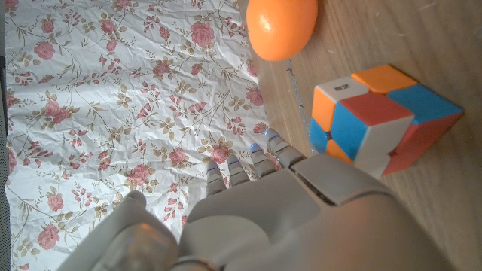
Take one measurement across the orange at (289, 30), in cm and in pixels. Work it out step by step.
Actual span ≈ 6.7 cm
Edges: (248, 30), (313, 30)
Span in pixels = 313 − 248 = 65 px
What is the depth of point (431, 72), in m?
0.10
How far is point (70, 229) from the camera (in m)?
0.50
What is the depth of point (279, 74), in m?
0.34
